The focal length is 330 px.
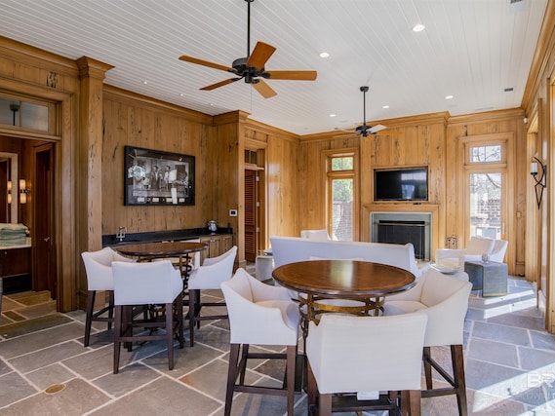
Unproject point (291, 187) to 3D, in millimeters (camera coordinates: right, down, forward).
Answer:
(353, -526, 8560)

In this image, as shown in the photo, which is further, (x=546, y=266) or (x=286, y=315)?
(x=546, y=266)

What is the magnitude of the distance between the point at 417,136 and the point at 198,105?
452cm

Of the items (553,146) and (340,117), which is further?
(340,117)

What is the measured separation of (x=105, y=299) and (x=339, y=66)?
14.6ft

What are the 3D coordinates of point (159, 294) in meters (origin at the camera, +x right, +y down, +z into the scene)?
(-1.00, 0.73, 2.83)

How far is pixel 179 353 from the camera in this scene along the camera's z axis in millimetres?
3079

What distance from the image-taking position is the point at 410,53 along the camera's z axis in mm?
3980

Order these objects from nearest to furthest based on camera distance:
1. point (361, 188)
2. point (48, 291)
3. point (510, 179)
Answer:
point (48, 291) → point (510, 179) → point (361, 188)

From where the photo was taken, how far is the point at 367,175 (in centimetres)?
761

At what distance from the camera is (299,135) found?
8.70 meters

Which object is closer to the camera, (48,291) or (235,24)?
(235,24)

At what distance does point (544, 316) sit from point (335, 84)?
398cm

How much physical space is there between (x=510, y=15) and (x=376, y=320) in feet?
11.3

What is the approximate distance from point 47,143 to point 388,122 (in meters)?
6.20

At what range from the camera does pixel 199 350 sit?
3.13 metres

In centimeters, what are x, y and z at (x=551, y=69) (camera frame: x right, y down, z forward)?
(280, -141, 338)

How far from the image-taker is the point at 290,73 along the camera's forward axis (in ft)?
10.5

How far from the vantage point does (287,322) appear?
205 cm

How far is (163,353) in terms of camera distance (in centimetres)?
308

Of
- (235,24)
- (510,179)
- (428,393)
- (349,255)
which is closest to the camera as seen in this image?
(428,393)

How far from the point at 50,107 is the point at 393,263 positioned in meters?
4.55

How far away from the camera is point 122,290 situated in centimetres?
278
